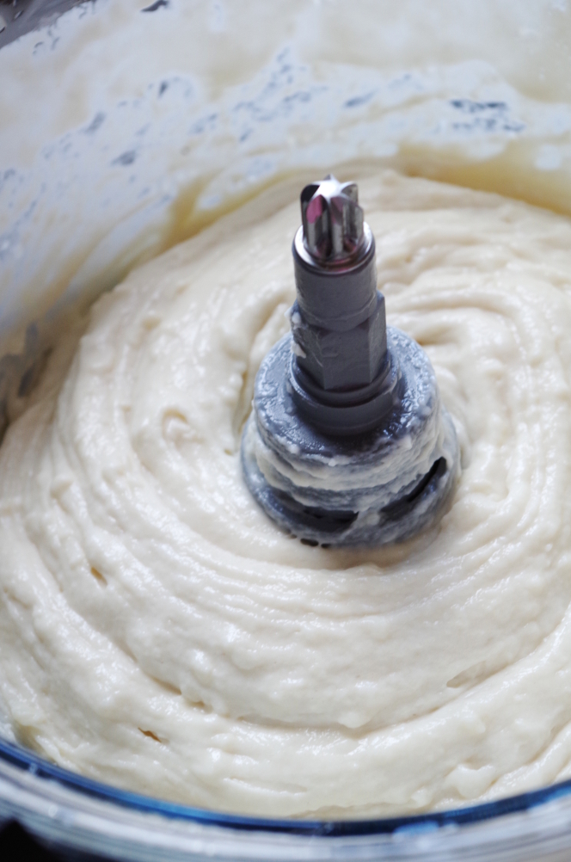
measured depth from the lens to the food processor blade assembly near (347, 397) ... 0.32m.
